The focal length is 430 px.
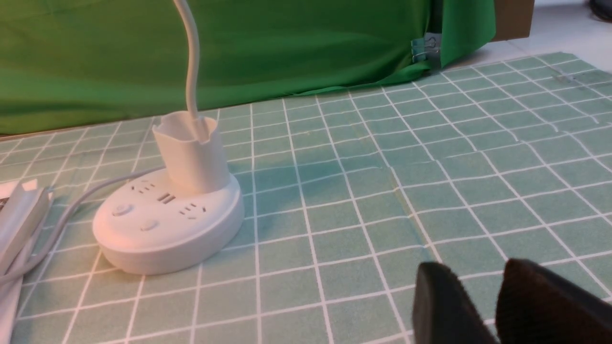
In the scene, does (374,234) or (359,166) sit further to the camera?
(359,166)

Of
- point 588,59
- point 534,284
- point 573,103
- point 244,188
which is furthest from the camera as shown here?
point 588,59

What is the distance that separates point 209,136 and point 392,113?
26.1 centimetres

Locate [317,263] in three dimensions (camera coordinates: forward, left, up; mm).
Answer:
(352, -2, -68)

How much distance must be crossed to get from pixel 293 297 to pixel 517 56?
0.53 metres

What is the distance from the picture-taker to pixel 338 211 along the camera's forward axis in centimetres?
40.4

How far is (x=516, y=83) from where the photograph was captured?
57.7cm

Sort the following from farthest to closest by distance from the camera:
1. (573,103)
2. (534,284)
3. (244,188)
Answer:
(573,103) > (244,188) > (534,284)

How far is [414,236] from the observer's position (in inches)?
14.33

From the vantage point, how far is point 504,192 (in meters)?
0.40

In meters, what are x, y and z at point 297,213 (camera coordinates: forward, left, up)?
(0.410, 0.017, -0.032)

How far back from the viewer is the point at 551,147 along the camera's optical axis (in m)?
0.45

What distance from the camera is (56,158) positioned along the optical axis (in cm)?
56.4

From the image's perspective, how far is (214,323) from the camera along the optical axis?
0.32 meters

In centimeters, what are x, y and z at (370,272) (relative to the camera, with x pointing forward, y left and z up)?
(33.7, -4.3, -7.2)

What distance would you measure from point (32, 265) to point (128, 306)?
0.377 feet

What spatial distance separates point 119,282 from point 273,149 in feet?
0.74

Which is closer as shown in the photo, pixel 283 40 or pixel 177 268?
pixel 177 268

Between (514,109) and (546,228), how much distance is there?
214 millimetres

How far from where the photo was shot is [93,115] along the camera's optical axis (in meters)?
0.63

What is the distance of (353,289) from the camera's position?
12.82 inches

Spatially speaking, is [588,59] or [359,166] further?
[588,59]

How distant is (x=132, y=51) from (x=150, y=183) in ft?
0.88
